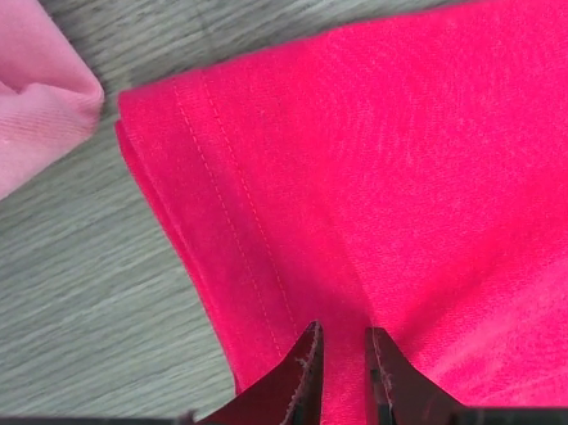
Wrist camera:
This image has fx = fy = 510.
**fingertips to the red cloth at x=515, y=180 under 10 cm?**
Yes.

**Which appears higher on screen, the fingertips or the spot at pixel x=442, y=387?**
The fingertips.

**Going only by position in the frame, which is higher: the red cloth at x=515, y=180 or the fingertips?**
The red cloth at x=515, y=180.

